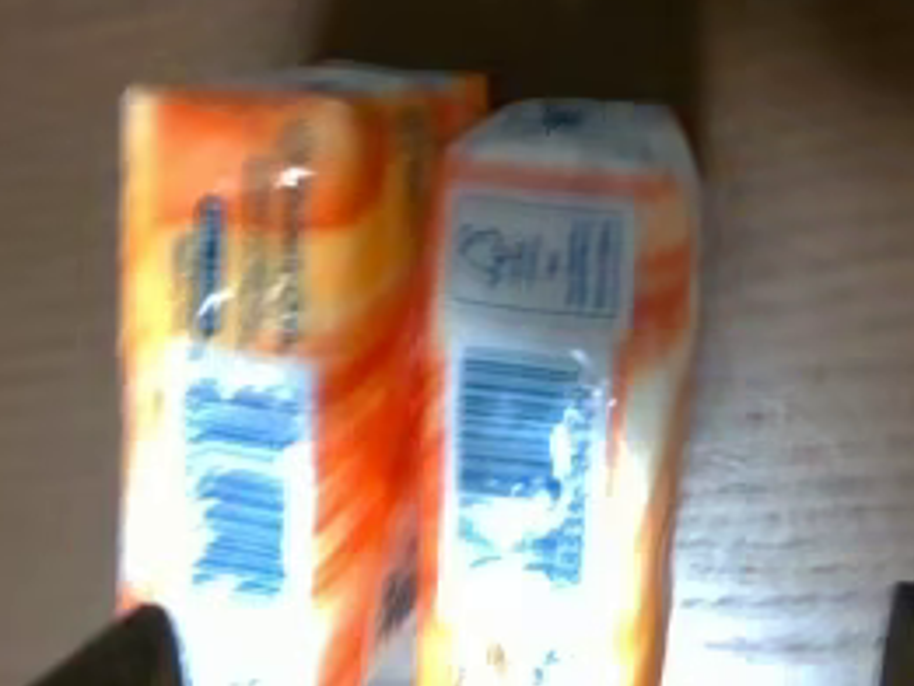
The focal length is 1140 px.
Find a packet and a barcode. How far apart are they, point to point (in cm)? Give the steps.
Packet: at (565, 292), depth ≈ 10.8 cm
Barcode: at (534, 407), depth ≈ 11.0 cm
Gap in the image plane ≈ 1.2 cm
Depth gap = 11.0 - 10.8 = 0.2 cm
Total distance = sqrt(gap in the image plane^2 + depth gap^2) = sqrt(1.2^2 + 0.2^2) = 1.2 cm
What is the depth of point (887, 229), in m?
0.155
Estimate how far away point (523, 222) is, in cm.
10.9
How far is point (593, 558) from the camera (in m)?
0.113
